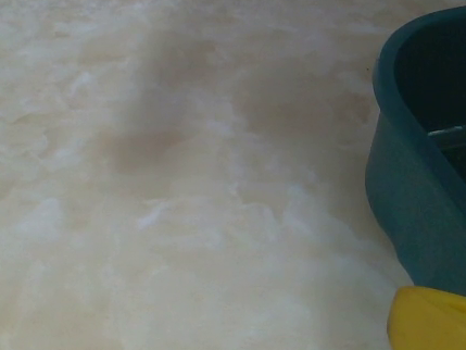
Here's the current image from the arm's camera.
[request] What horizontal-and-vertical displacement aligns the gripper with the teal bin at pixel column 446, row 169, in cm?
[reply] right 7.4, up 1.6
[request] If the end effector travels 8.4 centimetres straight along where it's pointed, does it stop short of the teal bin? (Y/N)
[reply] N
